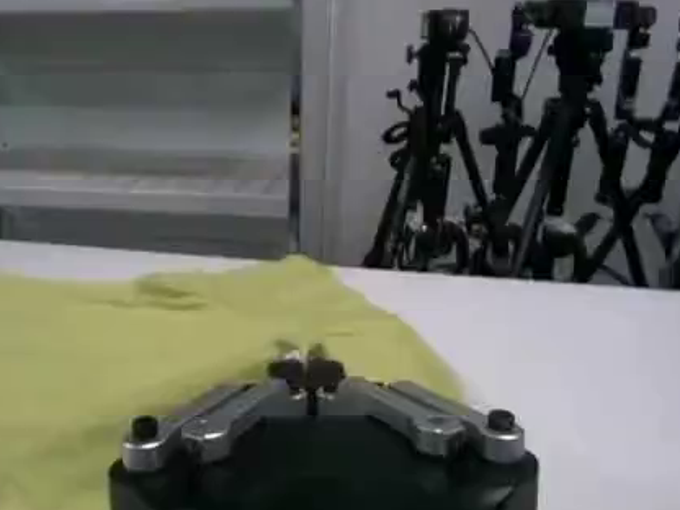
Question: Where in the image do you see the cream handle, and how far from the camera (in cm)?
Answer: I'd need a view that shows the cream handle, and this one doesn't.

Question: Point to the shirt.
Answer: (10,370)

